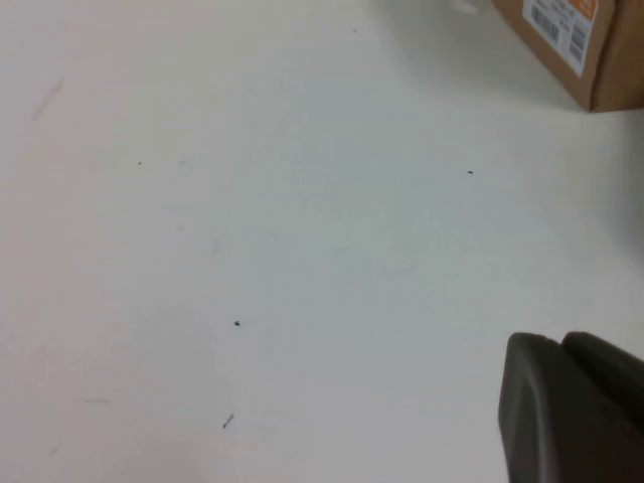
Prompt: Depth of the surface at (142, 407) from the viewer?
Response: The depth is 27 cm.

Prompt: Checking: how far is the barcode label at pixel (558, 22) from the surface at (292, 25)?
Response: Estimated: 18 cm.

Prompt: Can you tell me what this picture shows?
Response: A mostly bare, pale surface with small dark marks, part of a brown cardboard box with a printed label at the top right, and dark gripper parts at the bottom right.

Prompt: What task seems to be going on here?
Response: No clear task is visible, as the gripper is just over a mostly empty pale surface.

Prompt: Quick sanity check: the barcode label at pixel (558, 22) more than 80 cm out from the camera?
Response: no

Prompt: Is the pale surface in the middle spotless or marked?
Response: Marked with small dark specks

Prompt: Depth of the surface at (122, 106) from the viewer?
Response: The camera is 39 cm from the surface at (122, 106).

